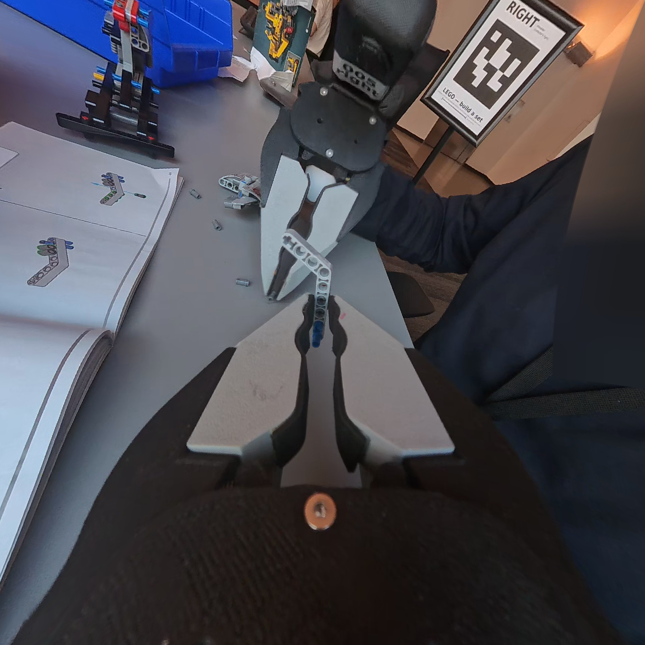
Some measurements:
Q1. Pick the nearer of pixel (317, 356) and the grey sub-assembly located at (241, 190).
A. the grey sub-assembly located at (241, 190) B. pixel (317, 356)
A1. B

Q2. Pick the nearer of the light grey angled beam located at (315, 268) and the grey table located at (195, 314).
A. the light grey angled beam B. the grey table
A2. A

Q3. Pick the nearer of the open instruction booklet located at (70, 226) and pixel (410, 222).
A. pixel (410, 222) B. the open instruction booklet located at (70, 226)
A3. B

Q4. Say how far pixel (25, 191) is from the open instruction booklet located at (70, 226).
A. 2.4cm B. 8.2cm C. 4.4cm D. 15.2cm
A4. C

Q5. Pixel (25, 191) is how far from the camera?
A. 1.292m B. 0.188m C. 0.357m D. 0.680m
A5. B

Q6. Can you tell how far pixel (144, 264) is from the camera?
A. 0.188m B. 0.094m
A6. A

